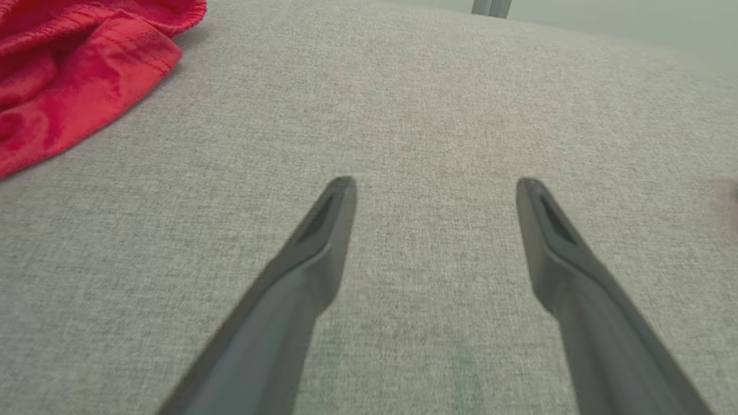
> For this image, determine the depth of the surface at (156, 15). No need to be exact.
~24 cm
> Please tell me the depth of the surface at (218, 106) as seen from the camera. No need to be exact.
~21 cm
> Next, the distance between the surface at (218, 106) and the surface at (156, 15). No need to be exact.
~9 cm
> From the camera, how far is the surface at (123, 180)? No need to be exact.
~18 cm
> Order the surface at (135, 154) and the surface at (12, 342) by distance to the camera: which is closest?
the surface at (12, 342)
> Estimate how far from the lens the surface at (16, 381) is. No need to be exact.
~13 cm
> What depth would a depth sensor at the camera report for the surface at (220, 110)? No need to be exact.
~21 cm
